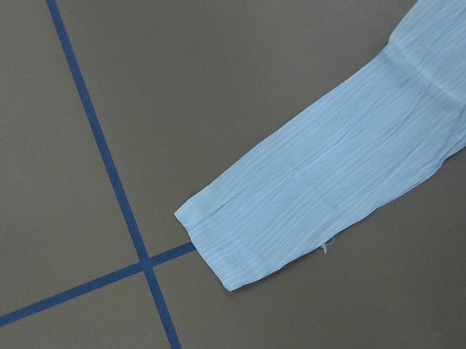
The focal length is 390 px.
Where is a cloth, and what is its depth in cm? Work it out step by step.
Location: (382, 131)
Edge pixels: (325, 95), (408, 190)
Size in pixels = √((408 − 325)² + (190 − 95)²) = 126 px
Physical size ≈ 13.2 cm
Depth = focal length × physical size / size in pixels = 390 × 13.2 / 126 = 40.9 cm
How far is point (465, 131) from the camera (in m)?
0.41
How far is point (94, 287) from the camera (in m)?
0.40
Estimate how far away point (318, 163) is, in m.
0.41
